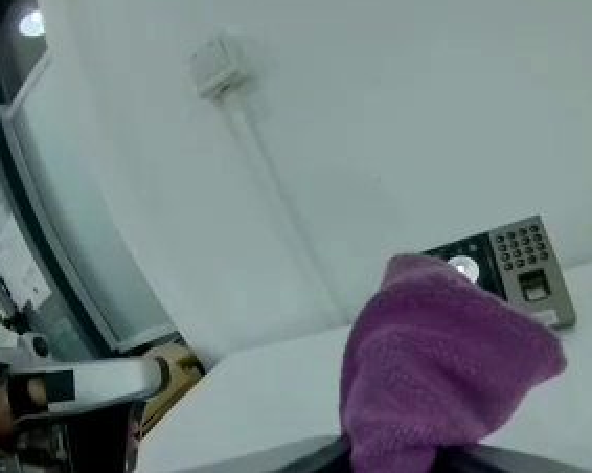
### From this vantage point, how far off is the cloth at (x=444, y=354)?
Depth: 0.068 m.

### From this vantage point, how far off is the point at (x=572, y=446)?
Depth: 0.137 m.

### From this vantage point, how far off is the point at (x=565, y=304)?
Depth: 0.236 m.

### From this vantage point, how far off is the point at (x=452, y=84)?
Depth: 0.428 m.

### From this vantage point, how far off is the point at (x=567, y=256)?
Depth: 0.412 m.

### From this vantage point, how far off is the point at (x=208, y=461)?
Depth: 0.371 m.

